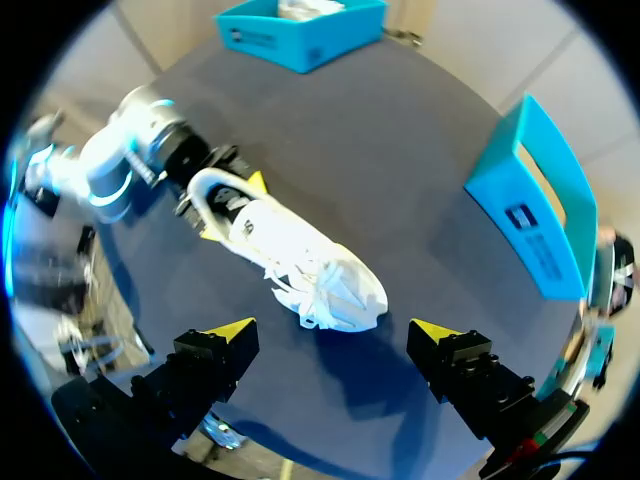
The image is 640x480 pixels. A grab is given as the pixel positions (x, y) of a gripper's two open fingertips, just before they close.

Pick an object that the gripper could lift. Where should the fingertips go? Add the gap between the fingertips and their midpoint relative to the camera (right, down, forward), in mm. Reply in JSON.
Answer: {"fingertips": [[269, 283], [309, 219]], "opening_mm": 90, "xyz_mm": [-52, 7, 243]}

